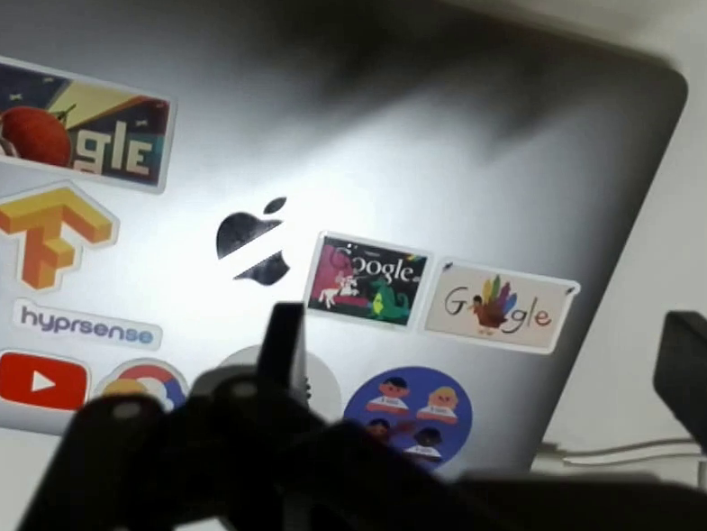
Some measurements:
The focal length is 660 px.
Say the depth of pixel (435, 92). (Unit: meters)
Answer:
around 0.250 m
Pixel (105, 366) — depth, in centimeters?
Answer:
around 27.9 cm
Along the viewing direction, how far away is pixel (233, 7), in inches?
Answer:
around 9.1 in
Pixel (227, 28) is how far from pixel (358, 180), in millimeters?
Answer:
around 73 mm
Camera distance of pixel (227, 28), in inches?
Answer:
around 9.2 in
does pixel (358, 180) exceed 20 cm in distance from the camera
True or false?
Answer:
true
